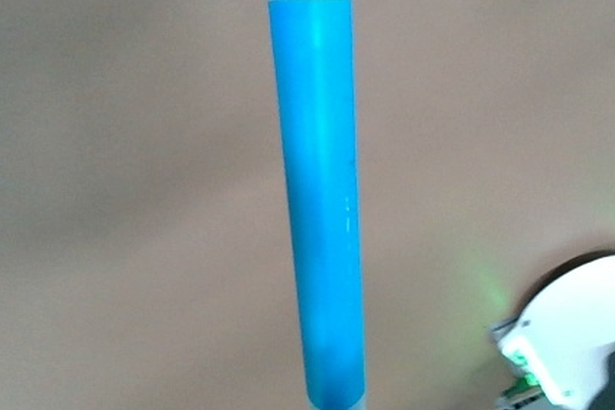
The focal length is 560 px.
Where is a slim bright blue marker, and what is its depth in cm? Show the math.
Position in the image: (321, 214)
Endpoints: (292, 239), (360, 235)
Span in the image = sqrt((360 - 292)^2 + (239 - 235)^2) = 68 px
True span: about 1.4 cm
Distance = focal length * true span / span in the image = 560 * 1.4 / 68 = 11.5 cm
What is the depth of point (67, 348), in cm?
40.9
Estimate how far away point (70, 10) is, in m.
0.256
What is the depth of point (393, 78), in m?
0.333
